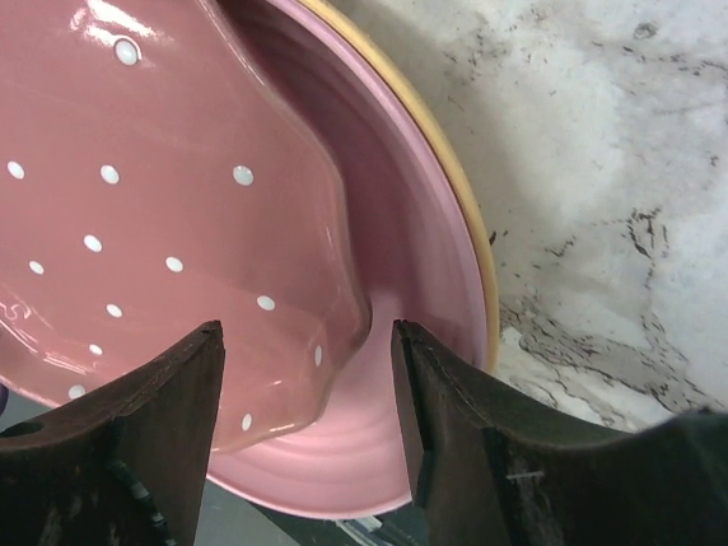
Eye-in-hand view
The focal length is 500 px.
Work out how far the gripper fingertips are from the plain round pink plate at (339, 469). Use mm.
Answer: 74
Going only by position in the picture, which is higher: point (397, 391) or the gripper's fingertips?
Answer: the gripper's fingertips
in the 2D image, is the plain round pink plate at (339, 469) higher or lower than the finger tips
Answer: lower
